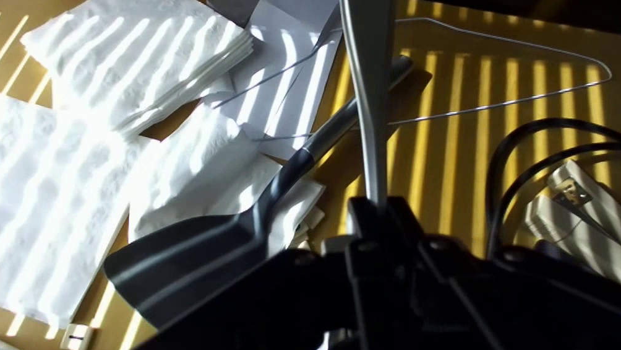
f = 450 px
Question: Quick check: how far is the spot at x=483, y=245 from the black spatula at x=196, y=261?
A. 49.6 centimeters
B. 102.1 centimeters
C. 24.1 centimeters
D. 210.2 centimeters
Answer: C

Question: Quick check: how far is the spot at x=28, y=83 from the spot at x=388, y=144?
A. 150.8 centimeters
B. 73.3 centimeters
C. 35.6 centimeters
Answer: C

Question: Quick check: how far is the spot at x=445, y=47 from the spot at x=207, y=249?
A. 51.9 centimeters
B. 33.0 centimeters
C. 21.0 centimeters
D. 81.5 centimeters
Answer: B

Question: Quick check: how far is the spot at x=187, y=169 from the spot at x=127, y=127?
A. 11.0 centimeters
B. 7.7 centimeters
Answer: B

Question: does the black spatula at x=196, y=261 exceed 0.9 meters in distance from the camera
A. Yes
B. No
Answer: B

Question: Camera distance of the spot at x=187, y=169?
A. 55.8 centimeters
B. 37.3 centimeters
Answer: B

